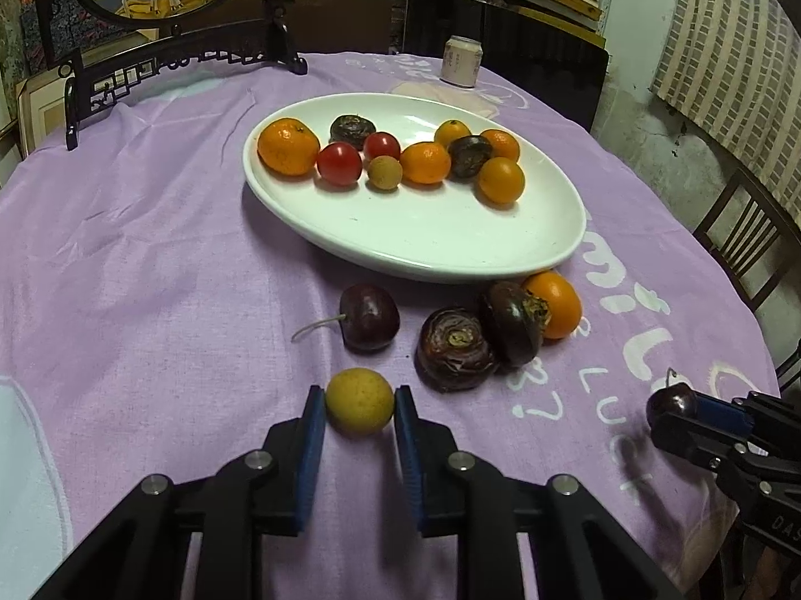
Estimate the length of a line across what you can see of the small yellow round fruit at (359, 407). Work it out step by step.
Physical size ≈ 2.7 cm
Edge pixels: (359, 367), (359, 438)
Size in pixels = 438 - 367 = 71 px
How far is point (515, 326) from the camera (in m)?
0.137
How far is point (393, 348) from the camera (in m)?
0.165
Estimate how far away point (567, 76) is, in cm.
113.5
